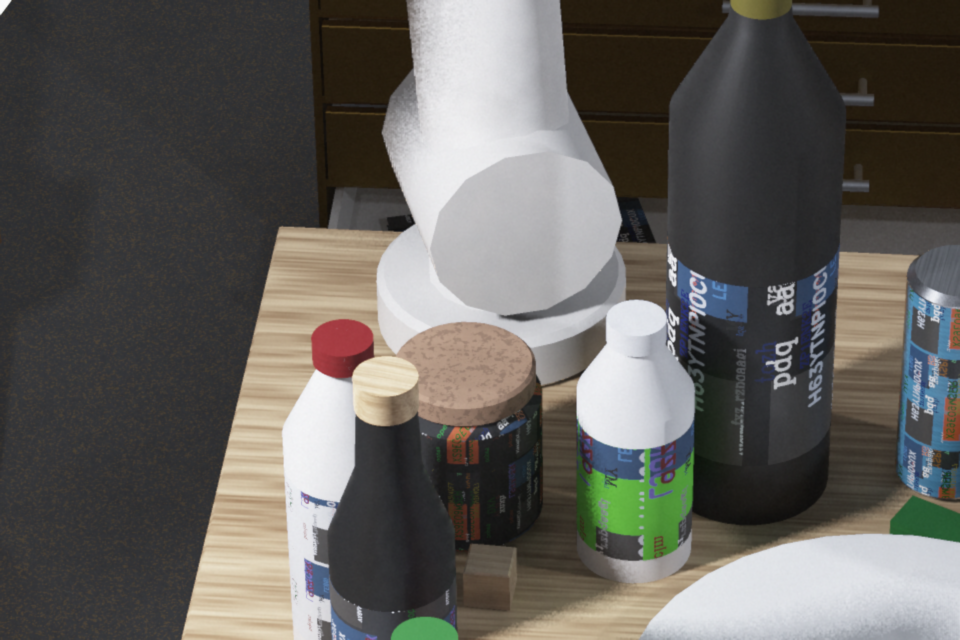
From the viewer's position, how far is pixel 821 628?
6.597 feet

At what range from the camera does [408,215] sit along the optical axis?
386.9cm

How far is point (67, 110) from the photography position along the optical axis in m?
4.064

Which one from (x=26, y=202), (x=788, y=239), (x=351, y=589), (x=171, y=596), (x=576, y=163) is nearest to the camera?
(x=351, y=589)

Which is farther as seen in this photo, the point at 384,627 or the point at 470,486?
the point at 470,486

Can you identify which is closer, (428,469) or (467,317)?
(428,469)

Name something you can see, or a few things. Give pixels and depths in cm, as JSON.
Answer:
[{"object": "bottle", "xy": [756, 263], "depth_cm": 198.3}]

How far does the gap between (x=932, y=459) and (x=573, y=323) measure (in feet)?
0.717

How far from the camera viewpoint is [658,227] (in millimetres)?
3865

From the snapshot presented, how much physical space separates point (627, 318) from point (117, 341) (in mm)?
1814

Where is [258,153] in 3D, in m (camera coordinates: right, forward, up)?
(-0.223, 3.997, 0.167)

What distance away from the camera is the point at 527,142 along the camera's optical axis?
2.107 meters

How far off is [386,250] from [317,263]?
0.201 ft

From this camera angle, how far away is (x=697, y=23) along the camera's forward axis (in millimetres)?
3625

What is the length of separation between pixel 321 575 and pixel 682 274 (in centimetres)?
24.0

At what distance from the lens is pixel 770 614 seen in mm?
2012

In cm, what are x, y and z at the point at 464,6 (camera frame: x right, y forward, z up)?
(-0.8, 205.9, 16.2)

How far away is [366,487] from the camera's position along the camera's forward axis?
1.835 m
